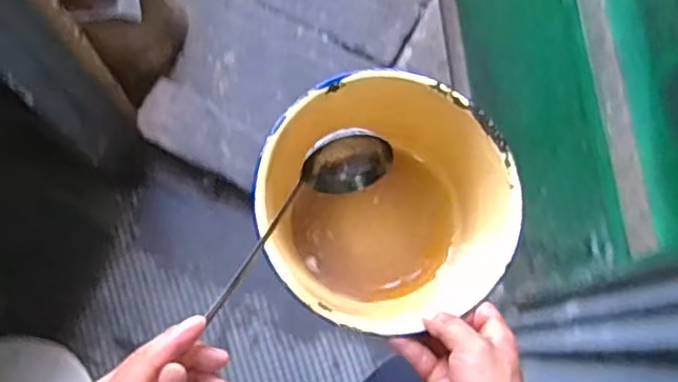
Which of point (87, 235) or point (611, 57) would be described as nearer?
point (611, 57)

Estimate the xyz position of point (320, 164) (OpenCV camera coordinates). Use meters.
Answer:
(-0.014, -0.020, 0.515)

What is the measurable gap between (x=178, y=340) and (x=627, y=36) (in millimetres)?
626

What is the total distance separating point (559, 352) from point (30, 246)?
1247 mm

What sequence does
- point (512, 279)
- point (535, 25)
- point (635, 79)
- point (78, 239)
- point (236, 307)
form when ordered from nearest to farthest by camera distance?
point (635, 79) → point (535, 25) → point (512, 279) → point (236, 307) → point (78, 239)

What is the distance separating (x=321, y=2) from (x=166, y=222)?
68.6cm

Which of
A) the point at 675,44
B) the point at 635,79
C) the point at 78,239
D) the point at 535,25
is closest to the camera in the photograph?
the point at 675,44

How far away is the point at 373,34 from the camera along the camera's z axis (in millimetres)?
1722

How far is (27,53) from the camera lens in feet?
3.27

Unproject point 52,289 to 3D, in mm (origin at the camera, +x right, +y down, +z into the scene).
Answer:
(-701, 242, 1660)

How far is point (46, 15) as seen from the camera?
98.6cm

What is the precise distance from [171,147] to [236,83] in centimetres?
25.9

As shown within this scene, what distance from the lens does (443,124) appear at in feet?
2.07

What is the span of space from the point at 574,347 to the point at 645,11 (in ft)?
1.40

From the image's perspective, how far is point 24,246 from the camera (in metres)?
1.61

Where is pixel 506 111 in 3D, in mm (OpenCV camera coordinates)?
(311, -148, 1263)

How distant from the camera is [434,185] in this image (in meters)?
0.63

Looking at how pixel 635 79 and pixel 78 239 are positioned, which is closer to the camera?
pixel 635 79

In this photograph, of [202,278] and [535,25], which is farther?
[202,278]

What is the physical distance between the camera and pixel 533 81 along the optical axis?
1107 mm

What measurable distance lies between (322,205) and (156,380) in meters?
0.27

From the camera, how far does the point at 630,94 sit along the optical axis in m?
0.79

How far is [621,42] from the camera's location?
0.79 meters
